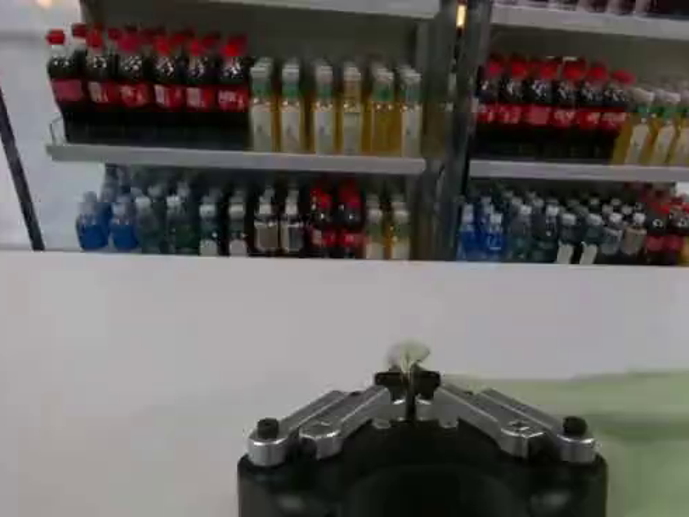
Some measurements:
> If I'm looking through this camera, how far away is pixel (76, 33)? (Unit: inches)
44.3 inches or so.
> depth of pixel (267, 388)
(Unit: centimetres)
Pixel (267, 388) sits about 32.4 centimetres away.
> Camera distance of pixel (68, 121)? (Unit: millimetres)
I'd estimate 1125 millimetres.
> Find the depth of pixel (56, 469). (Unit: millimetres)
Pixel (56, 469) sits about 263 millimetres away.
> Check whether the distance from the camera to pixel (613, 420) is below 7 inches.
no
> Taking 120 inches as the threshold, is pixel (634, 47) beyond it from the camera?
no
